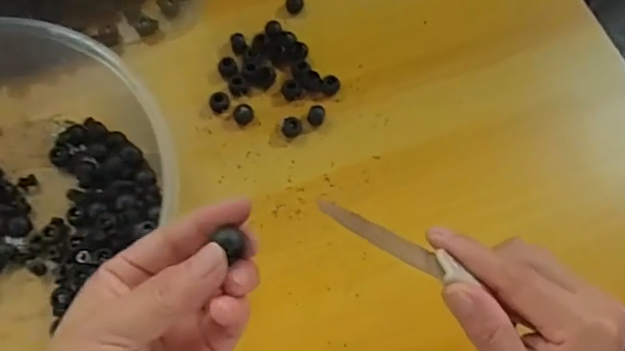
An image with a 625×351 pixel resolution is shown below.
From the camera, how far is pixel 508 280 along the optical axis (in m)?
0.248

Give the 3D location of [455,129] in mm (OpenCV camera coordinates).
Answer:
(114, -37, 426)

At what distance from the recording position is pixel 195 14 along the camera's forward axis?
45.2 centimetres

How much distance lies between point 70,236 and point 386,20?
304mm

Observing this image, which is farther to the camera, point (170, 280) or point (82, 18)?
point (82, 18)

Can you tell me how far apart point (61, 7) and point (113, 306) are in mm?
311

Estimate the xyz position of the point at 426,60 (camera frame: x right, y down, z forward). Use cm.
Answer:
(9.5, -9.6, 44.4)

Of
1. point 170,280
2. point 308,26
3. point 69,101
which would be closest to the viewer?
point 170,280

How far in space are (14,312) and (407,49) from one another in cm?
35.5

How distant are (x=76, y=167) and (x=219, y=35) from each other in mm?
157

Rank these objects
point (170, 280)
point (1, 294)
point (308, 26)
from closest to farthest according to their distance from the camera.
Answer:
point (170, 280)
point (1, 294)
point (308, 26)

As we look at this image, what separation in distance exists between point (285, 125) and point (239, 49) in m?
0.081

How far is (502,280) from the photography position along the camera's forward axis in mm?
248

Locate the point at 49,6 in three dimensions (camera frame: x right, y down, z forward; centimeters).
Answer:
(-21.1, -13.6, 42.5)

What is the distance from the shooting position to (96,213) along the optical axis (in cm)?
36.8

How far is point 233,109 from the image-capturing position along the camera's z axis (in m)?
0.417

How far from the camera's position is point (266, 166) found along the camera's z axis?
40.2 cm

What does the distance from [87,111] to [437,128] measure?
27.4 cm

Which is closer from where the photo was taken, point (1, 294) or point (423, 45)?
point (1, 294)

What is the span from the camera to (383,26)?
0.457m

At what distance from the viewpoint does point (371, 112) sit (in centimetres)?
41.6

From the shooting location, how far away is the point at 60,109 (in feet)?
1.347

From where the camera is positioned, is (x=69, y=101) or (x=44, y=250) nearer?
(x=44, y=250)
